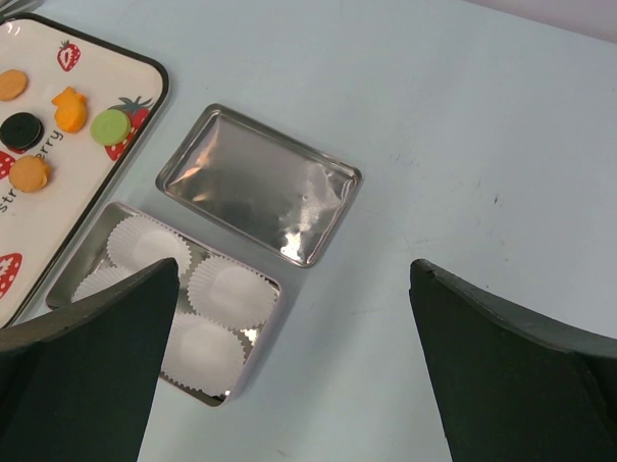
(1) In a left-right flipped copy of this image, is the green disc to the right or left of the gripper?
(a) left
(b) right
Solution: b
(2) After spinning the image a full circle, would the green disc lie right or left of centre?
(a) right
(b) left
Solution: b
